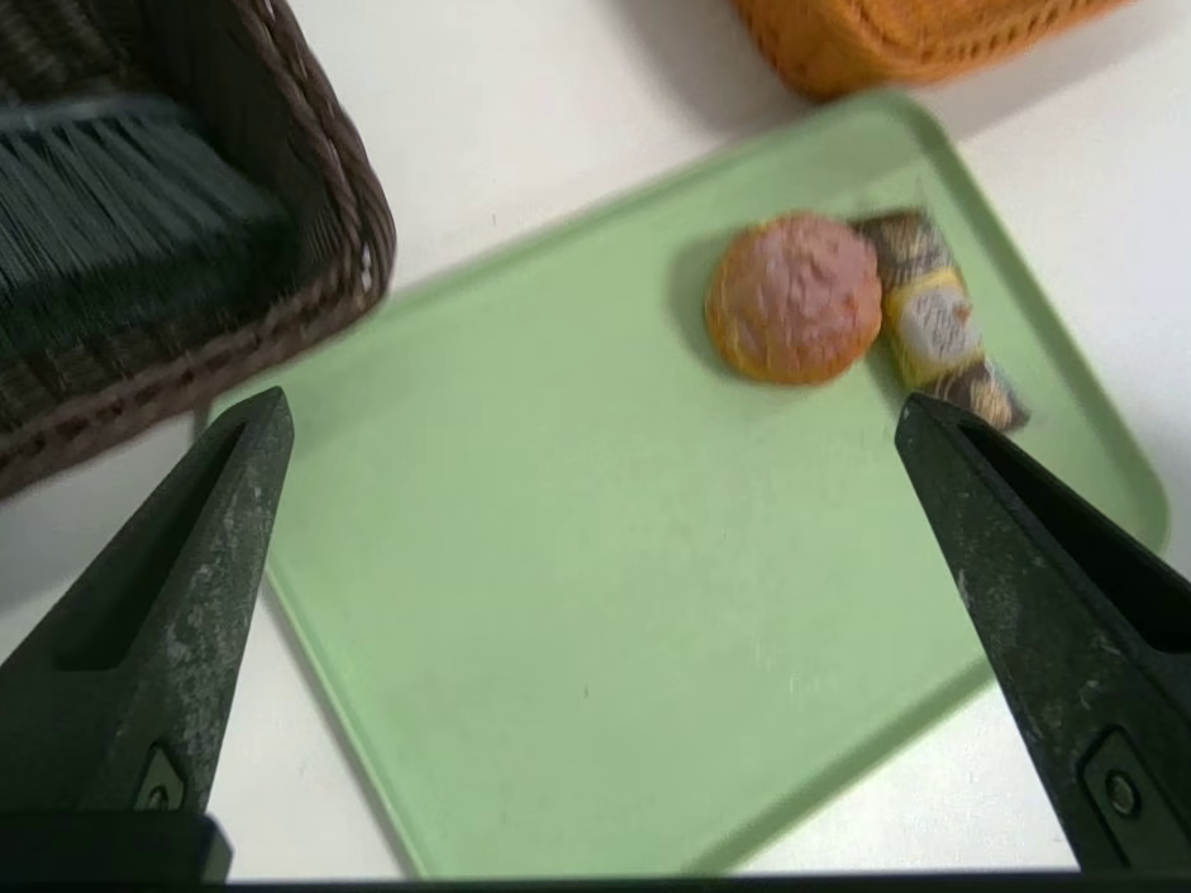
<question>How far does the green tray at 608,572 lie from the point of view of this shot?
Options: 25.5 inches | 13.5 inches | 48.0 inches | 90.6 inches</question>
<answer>13.5 inches</answer>
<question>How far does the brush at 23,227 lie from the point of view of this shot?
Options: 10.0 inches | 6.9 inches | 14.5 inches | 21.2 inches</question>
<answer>10.0 inches</answer>
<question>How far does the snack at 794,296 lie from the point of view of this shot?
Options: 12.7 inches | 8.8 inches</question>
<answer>12.7 inches</answer>
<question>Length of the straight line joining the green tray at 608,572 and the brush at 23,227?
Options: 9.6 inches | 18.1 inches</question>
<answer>9.6 inches</answer>
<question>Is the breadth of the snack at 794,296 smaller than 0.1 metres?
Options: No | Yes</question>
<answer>Yes</answer>
